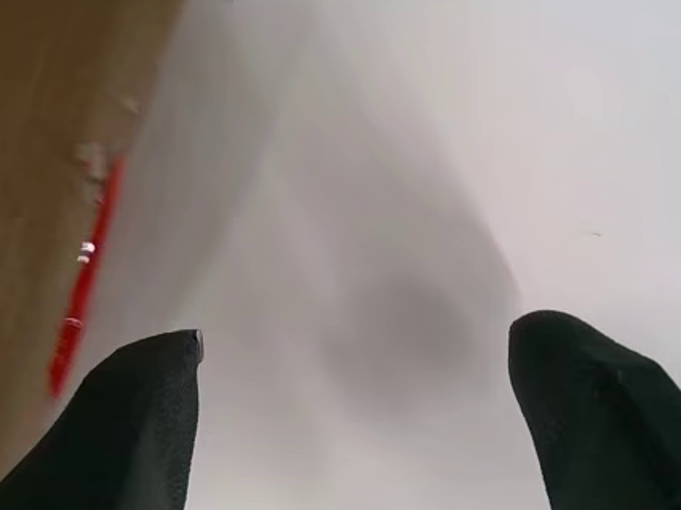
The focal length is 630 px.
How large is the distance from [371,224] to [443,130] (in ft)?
0.086

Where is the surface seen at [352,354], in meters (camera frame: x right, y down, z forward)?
(0.003, 0.022, 0.138)

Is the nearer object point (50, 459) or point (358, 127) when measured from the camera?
point (50, 459)

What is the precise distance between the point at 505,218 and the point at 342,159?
0.126 ft

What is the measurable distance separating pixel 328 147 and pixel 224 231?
0.100ft

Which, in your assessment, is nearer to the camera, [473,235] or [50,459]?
[50,459]

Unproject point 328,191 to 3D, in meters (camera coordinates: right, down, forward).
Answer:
(-0.003, -0.015, 0.145)

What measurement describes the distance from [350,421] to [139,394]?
0.225 feet

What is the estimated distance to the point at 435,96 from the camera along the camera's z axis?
14.3cm

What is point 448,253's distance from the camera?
0.138 metres

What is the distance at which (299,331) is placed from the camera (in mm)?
141

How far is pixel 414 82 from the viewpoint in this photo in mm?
144

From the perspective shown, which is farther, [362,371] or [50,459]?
[362,371]

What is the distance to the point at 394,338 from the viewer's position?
0.450 ft

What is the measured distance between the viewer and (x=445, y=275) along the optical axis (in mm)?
138

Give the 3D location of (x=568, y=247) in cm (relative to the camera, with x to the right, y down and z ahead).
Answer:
(4.8, -0.2, 13.4)

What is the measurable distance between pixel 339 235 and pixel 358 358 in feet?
0.092

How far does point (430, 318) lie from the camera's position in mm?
137

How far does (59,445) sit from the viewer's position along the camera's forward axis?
0.210 feet

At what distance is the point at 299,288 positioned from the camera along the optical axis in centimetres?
14.2

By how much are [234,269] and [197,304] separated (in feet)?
0.038
